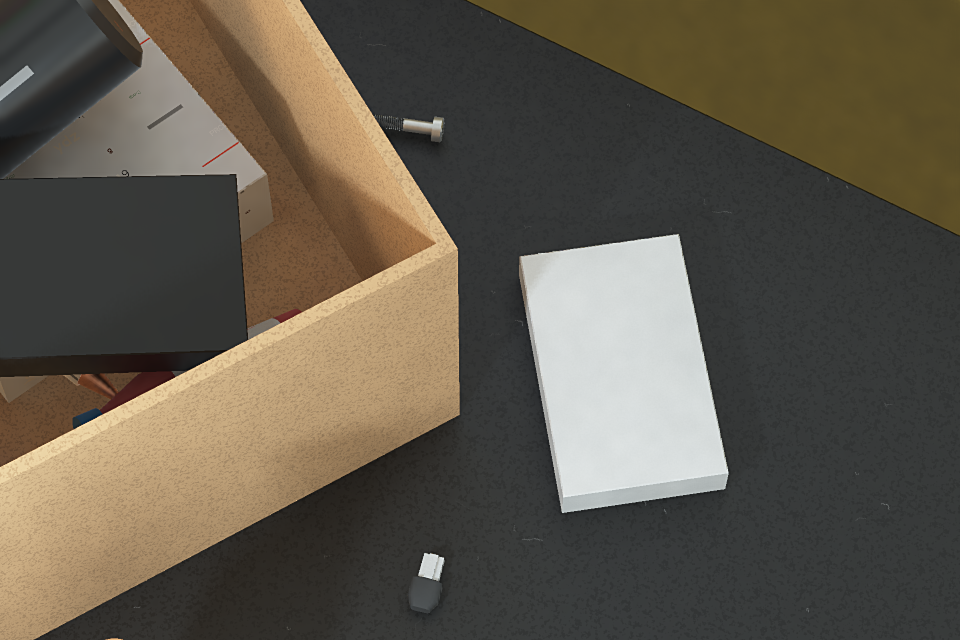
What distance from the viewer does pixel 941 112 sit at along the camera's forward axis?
207.6cm

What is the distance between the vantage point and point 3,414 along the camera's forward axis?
1.65 m

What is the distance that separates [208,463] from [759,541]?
32.7 centimetres

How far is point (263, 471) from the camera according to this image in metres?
1.57

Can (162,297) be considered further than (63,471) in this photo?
Yes

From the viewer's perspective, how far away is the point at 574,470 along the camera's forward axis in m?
1.61

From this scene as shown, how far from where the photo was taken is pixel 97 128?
1.66 meters

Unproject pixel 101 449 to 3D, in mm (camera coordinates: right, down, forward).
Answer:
(-191, 65, 1429)

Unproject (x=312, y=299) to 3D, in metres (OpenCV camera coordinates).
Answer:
(-0.099, -0.012, 1.682)

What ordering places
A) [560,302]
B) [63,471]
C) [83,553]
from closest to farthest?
[63,471] < [83,553] < [560,302]

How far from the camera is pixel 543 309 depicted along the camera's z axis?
1.65m

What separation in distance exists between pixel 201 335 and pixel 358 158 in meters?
0.13

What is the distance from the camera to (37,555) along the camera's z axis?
149.9 cm

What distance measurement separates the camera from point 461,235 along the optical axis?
67.05 inches

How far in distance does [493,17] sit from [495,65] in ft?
0.11

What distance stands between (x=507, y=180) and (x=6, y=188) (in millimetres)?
328

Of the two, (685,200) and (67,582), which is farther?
(685,200)
